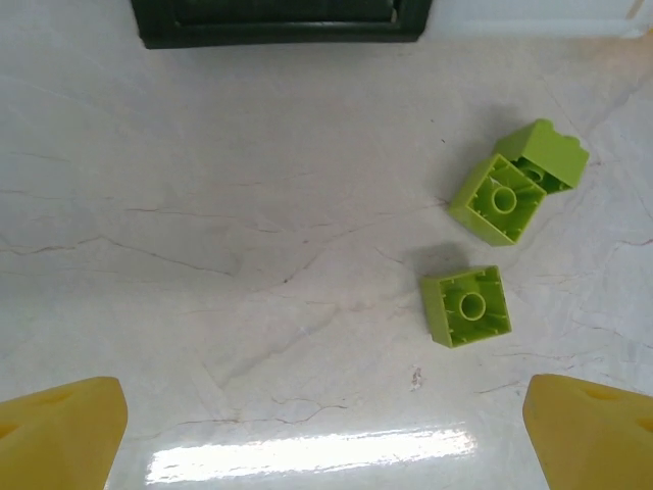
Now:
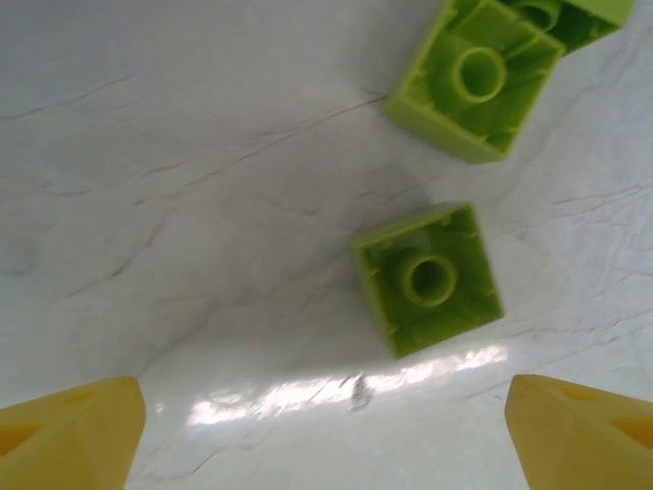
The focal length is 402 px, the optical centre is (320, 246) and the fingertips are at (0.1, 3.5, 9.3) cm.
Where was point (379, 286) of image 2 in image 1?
[444, 304]
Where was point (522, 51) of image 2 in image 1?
[525, 191]
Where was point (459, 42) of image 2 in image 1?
[494, 182]
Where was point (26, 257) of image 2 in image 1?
[235, 264]
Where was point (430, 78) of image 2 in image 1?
[479, 198]
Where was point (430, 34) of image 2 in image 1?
[481, 176]
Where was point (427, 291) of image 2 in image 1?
[468, 312]
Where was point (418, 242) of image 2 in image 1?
[466, 283]
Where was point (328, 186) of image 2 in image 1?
[412, 248]
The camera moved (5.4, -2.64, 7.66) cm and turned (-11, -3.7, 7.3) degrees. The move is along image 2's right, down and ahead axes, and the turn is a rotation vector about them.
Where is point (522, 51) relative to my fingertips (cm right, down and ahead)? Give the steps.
Match in image 1: (525, 191)
Lens distortion: small
Without the rotation = (525, 191) rotated by (11, 3.7, -7.3) degrees = (556, 75)
Shift in x = 556 - 522 = 34 px
Pixels from centre = 556 - 320 = 236 px
Depth = (focal length * move right - pixels from centre * move ahead) / shift = (402 * 5.4 - 236 * 7.66) / 34 = (2170.8 - 1807.76) / 34 = 363.04 / 34 = 10.7 cm
Right of the camera = (x - centre x) * depth / focal length = (522 - 320) * 10.7 / 402 = 5.4 cm
Down from the camera = (y - centre y) * depth / focal length = (51 - 246) * 10.7 / 402 = -5.2 cm
From the fingertips = (right, down, depth) - fingertips = (5.4, -5.2, 10.7) - (0.1, 3.5, 9.3) = (5.3, -8.7, 1.4) cm
Would the fingertips close on that exact spot? no
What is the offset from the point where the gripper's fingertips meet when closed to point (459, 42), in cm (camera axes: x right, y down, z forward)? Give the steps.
Match in image 1: (494, 182)
Lens distortion: small
Without the rotation = (494, 182) rotated by (11, 3.7, -7.3) degrees = (521, 70)
Shift in x = 521 - 459 = 62 px
Pixels from centre = 521 - 320 = 201 px
Depth = (focal length * move right - pixels from centre * move ahead) / shift = (402 * 5.4 - 201 * 7.66) / 62 = (2170.8 - 1539.66) / 62 = 631.14 / 62 = 10.2 cm
Right of the camera = (x - centre x) * depth / focal length = (459 - 320) * 10.2 / 402 = 3.5 cm
Down from the camera = (y - centre y) * depth / focal length = (42 - 246) * 10.2 / 402 = -5.2 cm
From the fingertips = (right, down, depth) - fingertips = (3.5, -5.2, 10.2) - (0.1, 3.5, 9.3) = (3.4, -8.7, 0.9) cm
Would the fingertips close on that exact spot? no
